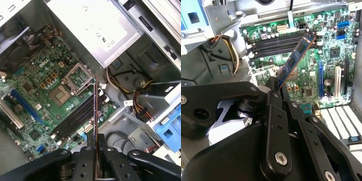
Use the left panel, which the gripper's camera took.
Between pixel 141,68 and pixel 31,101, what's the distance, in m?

0.282 meters

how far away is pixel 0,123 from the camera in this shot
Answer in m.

0.353 meters

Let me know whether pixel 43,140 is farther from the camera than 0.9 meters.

Nope

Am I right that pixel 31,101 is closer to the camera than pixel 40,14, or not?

Nope

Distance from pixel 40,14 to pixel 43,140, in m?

0.277 meters

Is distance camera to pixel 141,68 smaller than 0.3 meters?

Nope

